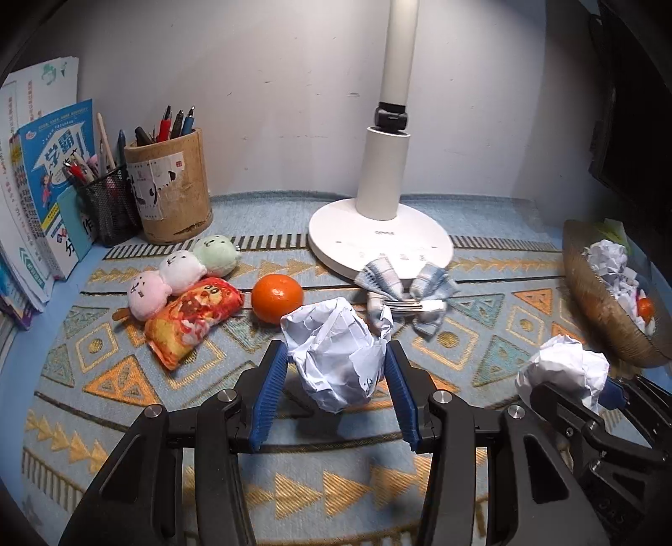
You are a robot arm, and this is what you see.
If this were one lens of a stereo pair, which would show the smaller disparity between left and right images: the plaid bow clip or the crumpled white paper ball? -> the plaid bow clip
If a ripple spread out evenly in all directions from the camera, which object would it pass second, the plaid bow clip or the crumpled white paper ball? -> the plaid bow clip
